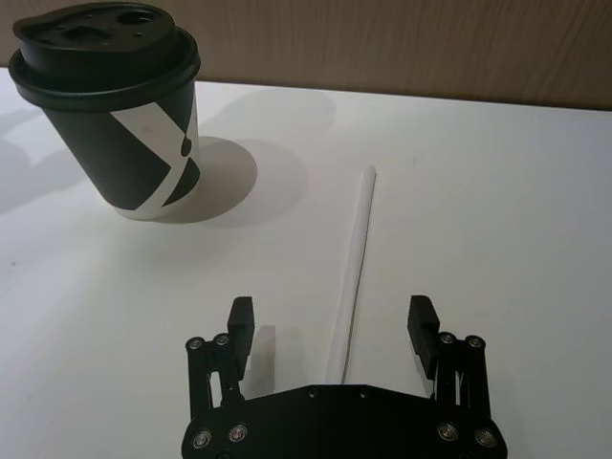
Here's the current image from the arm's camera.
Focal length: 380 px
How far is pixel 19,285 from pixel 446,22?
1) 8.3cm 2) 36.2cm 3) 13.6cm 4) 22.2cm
2

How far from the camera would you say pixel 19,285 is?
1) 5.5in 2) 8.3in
2

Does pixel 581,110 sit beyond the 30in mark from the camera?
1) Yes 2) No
2

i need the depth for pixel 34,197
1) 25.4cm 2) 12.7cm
1

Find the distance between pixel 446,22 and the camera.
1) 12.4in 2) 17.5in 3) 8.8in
1

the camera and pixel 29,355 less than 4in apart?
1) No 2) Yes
1

